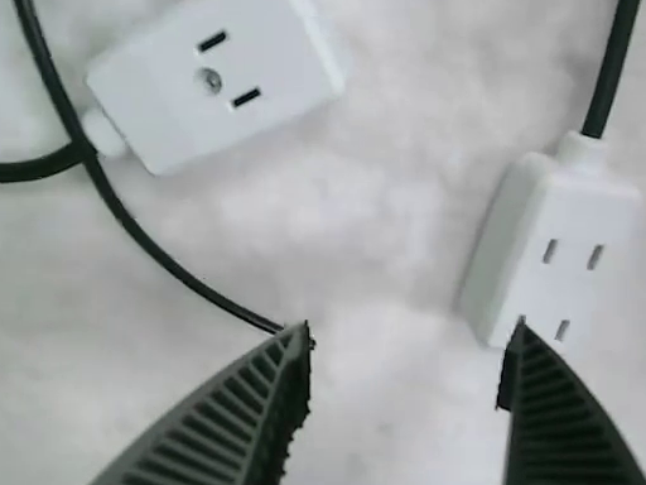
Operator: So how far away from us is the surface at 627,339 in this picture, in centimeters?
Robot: 16.3 centimeters.
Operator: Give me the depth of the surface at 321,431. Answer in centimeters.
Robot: 17.6 centimeters.
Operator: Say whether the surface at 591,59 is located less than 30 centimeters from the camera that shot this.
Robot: Yes.
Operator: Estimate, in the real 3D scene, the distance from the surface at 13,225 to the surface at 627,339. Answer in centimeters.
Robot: 16.4 centimeters.
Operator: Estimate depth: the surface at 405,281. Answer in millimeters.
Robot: 147 millimeters.
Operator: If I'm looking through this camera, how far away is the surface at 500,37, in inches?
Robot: 4.5 inches.
